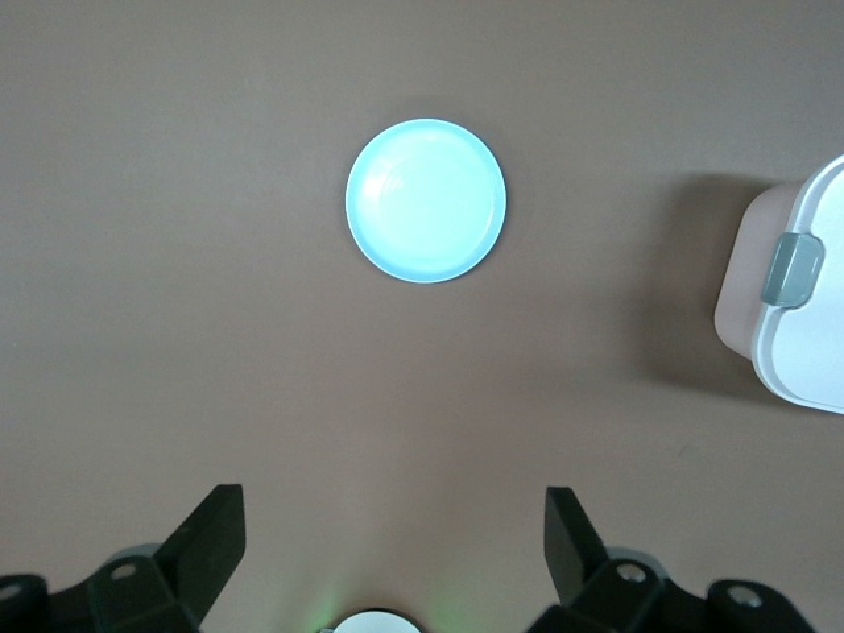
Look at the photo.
(1) Tell me the width of the blue plate in the real world. Use a full sentence.
Solution: The real-world width of the blue plate is close to 184 millimeters.
(2) what is distance of the blue plate to the camera
Use a full sentence.
Solution: From the viewpoint of this photo, the blue plate is 598 millimeters away.
